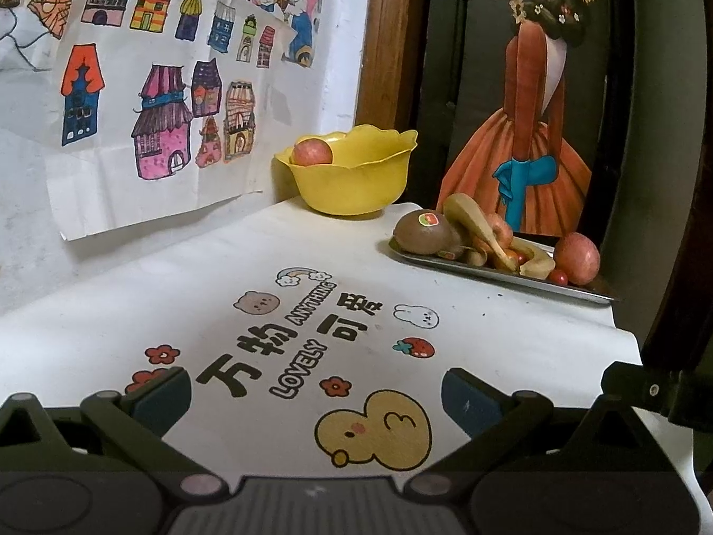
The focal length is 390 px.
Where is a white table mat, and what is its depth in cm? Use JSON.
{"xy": [260, 279], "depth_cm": 34.9}
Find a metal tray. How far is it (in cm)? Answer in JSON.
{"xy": [498, 274], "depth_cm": 39.4}
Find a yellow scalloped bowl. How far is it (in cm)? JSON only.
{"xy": [349, 174], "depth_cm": 50.9}
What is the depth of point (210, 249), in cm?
39.7
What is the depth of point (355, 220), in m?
0.57
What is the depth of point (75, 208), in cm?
25.7
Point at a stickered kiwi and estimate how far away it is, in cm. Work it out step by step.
Pixel: (423, 233)
Edge pixels: (423, 209), (423, 254)
Size in the image = 254 - 209 = 45 px
Actual size ≈ 4.8 cm
Distance from the camera = focal length * actual size / size in the image = 390 * 4.8 / 45 = 41.6 cm
